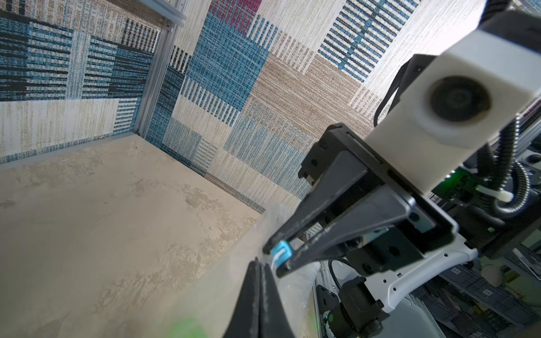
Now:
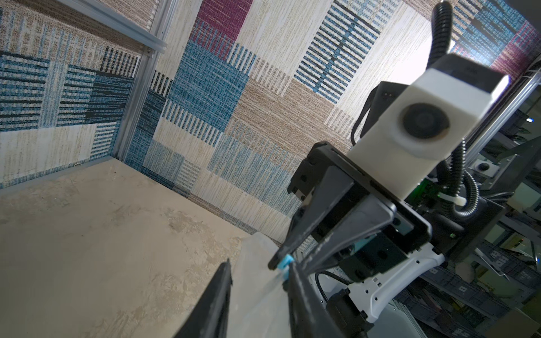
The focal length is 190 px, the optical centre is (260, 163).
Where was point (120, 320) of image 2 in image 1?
[138, 282]
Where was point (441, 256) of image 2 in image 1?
[475, 251]
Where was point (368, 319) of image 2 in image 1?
[384, 309]
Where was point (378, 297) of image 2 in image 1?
[397, 288]
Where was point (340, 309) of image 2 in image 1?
[354, 296]
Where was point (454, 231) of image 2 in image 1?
[494, 225]
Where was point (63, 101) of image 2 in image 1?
[87, 73]
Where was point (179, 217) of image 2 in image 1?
[195, 194]
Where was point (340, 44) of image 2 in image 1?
[372, 14]
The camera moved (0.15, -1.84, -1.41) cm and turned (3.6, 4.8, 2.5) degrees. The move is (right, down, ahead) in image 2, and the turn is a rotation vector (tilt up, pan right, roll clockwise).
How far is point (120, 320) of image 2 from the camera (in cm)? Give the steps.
In image 1: (138, 282)
Lens distortion: small, but non-square pixels can throw off triangulation
Depth by eye ~ 30.8 cm
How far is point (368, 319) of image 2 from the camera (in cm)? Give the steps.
In image 1: (384, 309)
Lens distortion: small, but non-square pixels can throw off triangulation
Depth by eye ~ 37.5 cm
